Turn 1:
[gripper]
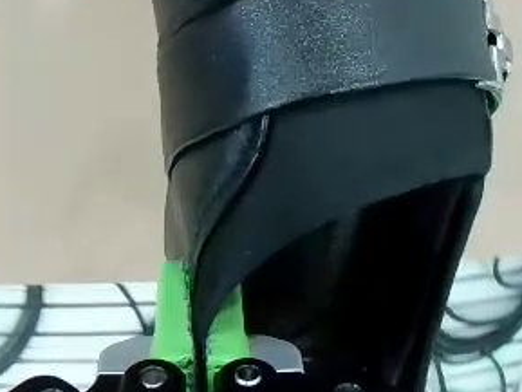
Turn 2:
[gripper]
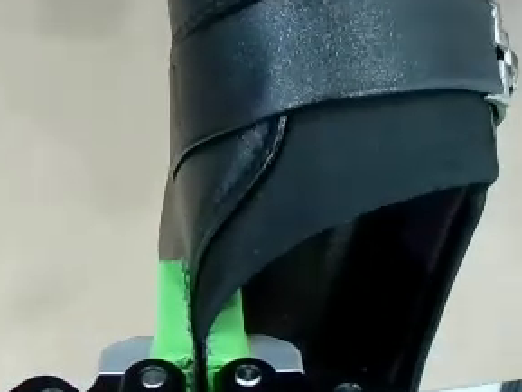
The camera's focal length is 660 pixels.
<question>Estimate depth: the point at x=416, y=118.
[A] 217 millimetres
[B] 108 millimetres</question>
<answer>B</answer>
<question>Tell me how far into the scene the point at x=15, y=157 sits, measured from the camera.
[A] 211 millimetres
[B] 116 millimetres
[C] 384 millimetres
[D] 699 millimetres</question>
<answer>C</answer>
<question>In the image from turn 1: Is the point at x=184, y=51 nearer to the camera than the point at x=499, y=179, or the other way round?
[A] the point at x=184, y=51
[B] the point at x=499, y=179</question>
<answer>A</answer>
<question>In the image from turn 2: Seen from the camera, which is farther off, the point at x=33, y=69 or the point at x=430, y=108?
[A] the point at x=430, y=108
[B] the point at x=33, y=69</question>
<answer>B</answer>
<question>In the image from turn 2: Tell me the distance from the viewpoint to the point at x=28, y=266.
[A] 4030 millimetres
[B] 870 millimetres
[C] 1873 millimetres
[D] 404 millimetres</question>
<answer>D</answer>
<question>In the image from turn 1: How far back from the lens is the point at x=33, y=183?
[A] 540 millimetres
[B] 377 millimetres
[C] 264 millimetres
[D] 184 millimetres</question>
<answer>B</answer>
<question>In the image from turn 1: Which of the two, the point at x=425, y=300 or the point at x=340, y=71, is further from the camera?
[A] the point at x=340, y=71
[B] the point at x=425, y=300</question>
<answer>B</answer>
